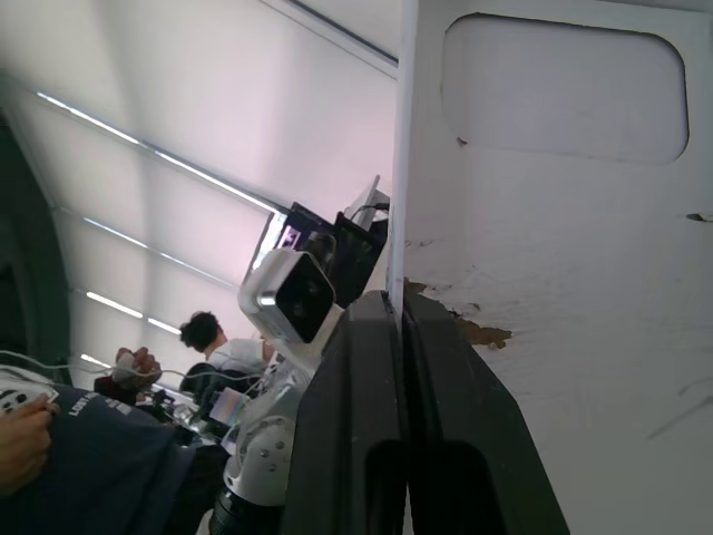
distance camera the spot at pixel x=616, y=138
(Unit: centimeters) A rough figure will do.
13 cm

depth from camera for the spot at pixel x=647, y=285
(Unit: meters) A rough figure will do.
0.12 m

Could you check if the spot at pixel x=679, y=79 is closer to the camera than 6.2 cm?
No

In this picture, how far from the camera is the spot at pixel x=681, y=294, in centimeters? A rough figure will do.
12 cm

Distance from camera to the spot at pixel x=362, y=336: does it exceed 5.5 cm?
Yes

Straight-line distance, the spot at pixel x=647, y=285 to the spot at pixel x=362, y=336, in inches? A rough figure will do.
4 in

